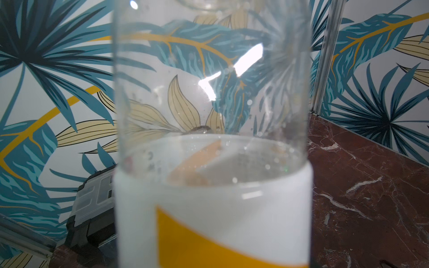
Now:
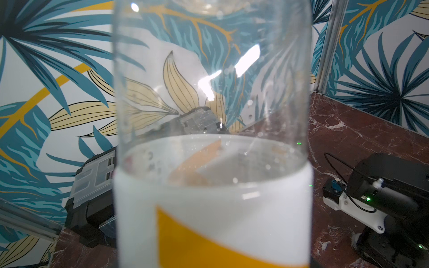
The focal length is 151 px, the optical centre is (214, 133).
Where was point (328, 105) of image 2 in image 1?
[323, 126]
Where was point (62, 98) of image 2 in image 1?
[71, 117]
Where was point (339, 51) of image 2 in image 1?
[332, 77]
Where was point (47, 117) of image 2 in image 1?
[55, 134]
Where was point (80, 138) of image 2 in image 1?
[83, 154]
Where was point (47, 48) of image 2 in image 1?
[62, 72]
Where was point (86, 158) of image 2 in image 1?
[89, 174]
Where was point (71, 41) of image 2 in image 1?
[85, 66]
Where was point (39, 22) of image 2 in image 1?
[58, 50]
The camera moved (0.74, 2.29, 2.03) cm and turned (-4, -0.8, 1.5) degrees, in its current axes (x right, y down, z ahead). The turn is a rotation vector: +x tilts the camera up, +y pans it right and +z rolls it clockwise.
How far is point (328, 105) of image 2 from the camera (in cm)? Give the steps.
Match in image 1: (323, 126)
Lens distortion: small
Without the rotation = (323, 126) rotated by (4, 0.8, -1.5) degrees = (327, 112)
Parallax in y = 112 - 105 = 7 px, too small to triangulate
Depth by eye ≈ 63.0 cm
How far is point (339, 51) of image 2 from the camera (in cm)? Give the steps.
Match in image 1: (332, 77)
Lens distortion: small, but non-square pixels can throw off triangulation
Depth by eye ≈ 62.0 cm
